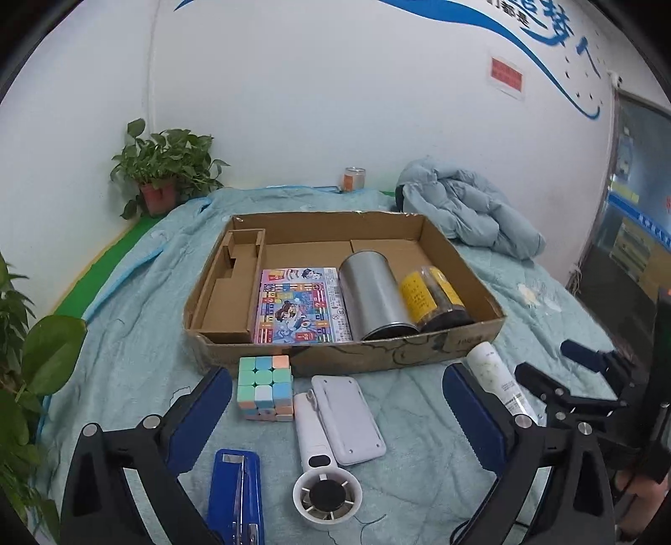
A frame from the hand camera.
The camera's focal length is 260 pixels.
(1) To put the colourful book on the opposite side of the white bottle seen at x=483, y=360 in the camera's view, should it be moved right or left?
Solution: right
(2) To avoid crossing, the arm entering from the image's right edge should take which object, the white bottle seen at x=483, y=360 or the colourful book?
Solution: the white bottle
